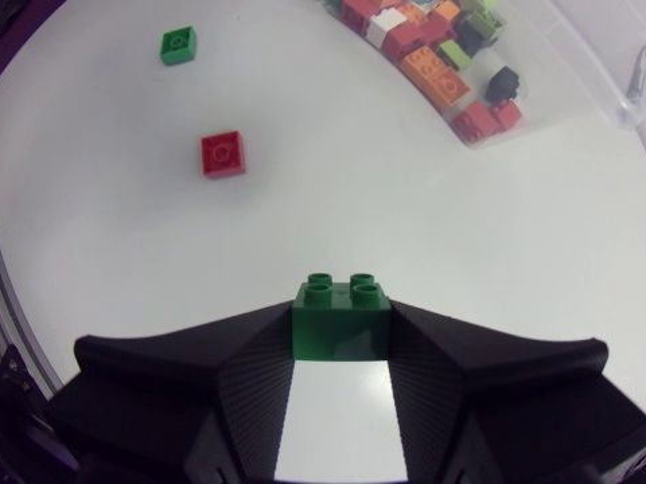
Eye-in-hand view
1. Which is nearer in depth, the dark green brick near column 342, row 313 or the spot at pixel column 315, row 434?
dark green brick near column 342, row 313
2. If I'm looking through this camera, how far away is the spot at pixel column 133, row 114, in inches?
9.5
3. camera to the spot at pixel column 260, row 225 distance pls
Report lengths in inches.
9.7
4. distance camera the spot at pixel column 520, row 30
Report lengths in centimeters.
10.8
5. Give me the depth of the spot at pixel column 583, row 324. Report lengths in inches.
10.4
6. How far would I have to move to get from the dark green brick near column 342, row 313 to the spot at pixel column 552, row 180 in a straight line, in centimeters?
31.6
